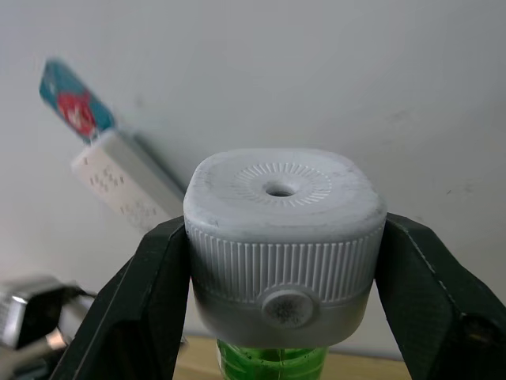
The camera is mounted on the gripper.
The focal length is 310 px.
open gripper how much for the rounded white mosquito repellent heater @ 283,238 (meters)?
approximately 0.048 m

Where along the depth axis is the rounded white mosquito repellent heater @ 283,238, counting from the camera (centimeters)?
approximately 6.9 cm

